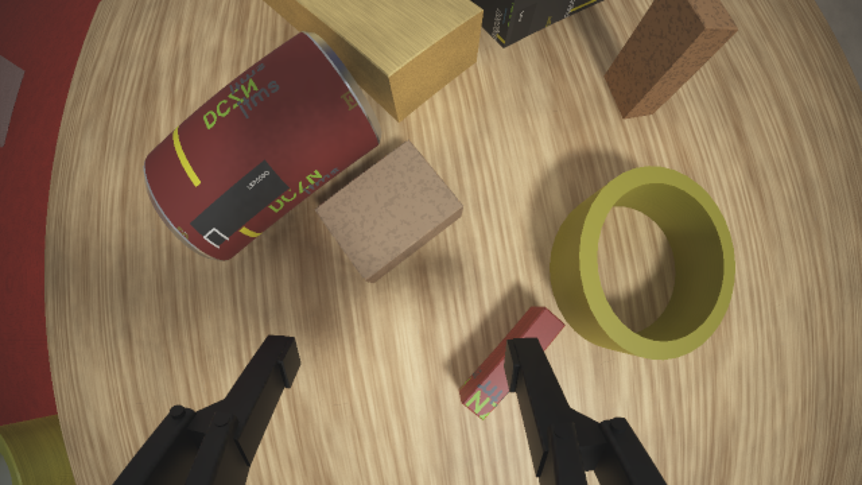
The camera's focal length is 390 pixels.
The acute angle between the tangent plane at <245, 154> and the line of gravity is 58°.
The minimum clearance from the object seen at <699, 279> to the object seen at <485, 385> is 0.9 centimeters.
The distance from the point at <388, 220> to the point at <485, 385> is 9.1 centimeters.
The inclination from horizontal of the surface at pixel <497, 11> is 90°.
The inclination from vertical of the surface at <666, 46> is 0°.
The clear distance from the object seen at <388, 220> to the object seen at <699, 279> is 5.4 centimeters.
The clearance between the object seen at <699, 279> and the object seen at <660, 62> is 5.0 centimeters.
